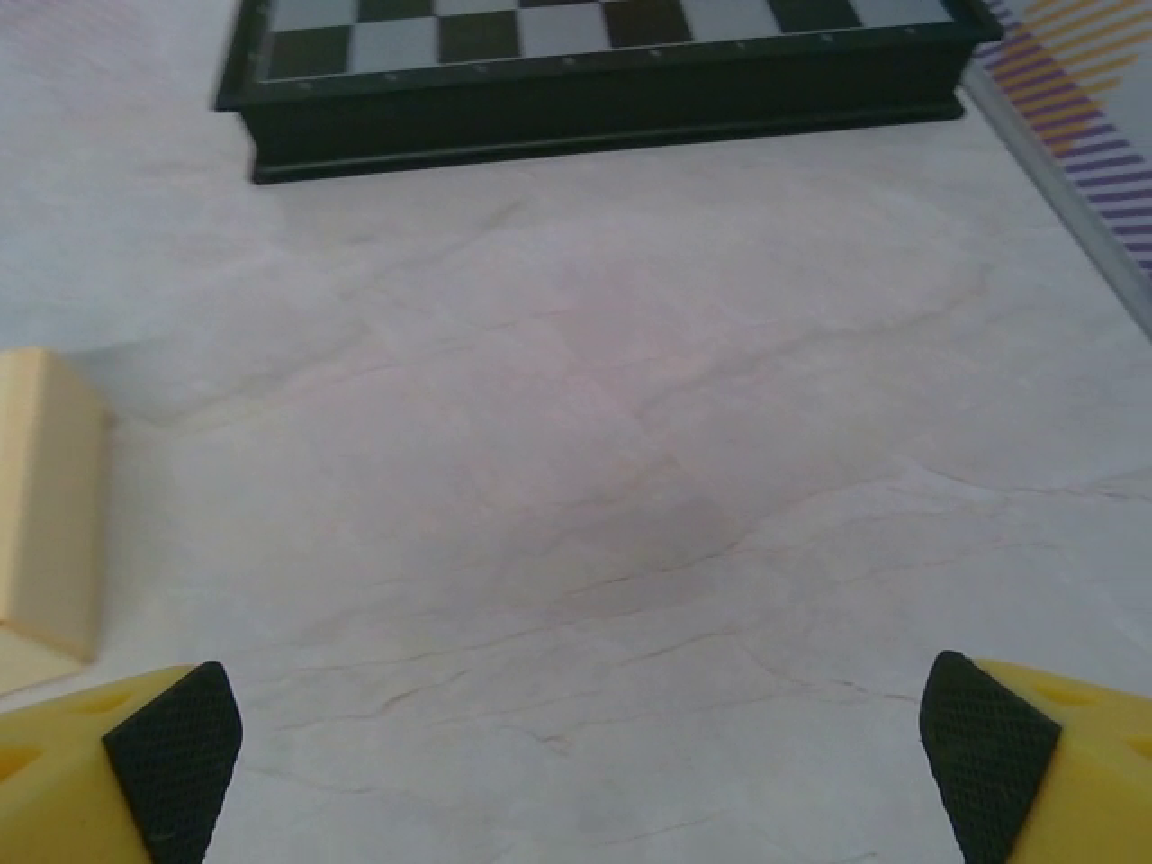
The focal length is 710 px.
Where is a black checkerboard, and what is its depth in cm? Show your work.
Position in the image: (593, 54)
Opposite edges: (216, 91), (953, 91)
Size in pixels = 953 − 216 = 737 px
Real size ≈ 34.9 cm
Distance from the camera = focal length × real size / size in pixels = 710 × 34.9 / 737 = 33.6 cm
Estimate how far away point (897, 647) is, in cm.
22.3
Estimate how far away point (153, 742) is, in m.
0.08
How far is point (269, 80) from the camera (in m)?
0.32
